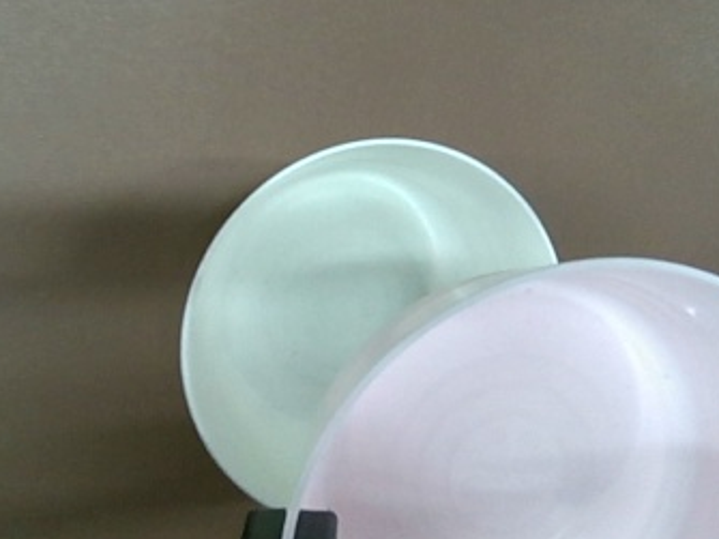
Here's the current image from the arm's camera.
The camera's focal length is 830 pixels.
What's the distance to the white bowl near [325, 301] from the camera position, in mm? ~284 millimetres.
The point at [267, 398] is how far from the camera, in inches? ~10.9 inches.
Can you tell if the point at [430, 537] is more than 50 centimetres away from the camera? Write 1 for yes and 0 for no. 0
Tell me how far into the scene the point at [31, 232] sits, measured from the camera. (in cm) ~25.8 centimetres.
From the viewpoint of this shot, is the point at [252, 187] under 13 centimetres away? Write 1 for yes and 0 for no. 0
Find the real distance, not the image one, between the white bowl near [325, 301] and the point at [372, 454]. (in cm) ~9.7 centimetres.
